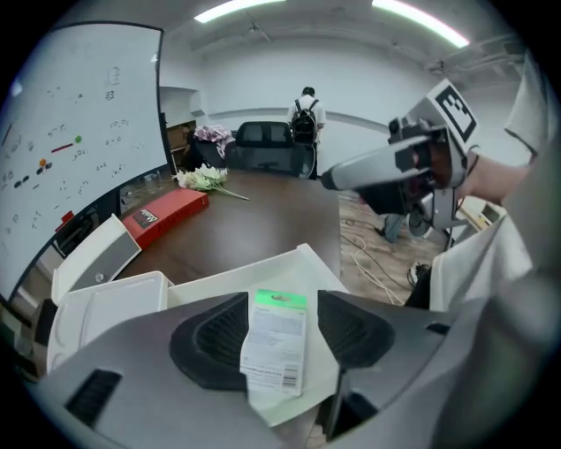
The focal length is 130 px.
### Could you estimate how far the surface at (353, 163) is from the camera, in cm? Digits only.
10.1

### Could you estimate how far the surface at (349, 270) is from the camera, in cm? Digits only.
104.1

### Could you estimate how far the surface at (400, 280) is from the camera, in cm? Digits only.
91.8

